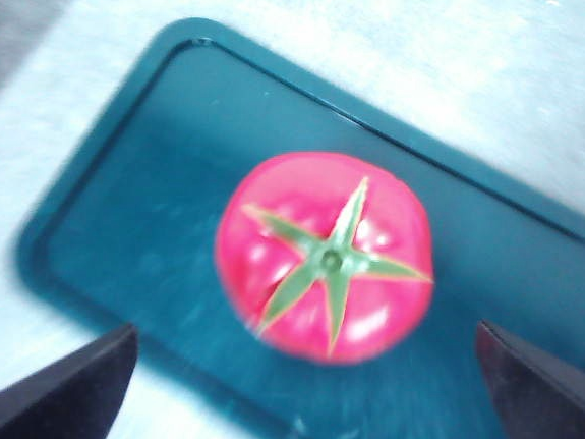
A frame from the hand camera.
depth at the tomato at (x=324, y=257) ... 146 millimeters
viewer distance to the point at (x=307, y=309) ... 148 millimeters
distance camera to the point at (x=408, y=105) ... 226 millimeters
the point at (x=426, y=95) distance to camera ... 226 millimeters
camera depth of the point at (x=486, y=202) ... 212 millimeters
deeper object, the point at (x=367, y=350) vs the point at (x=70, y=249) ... the point at (x=70, y=249)
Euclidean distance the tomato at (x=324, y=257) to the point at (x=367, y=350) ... 36 millimeters
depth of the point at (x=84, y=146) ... 228 millimeters
